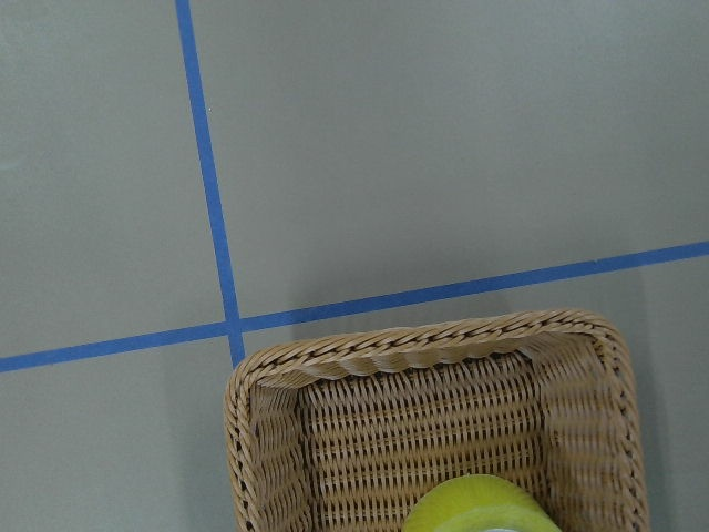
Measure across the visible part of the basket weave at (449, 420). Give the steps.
Real size ≈ 24.9 cm
Edges: (225, 420), (637, 420)
Apparent size = 637 − 225 = 412 px
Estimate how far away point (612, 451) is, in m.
0.319
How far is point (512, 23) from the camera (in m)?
0.382
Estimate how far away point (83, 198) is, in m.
0.375
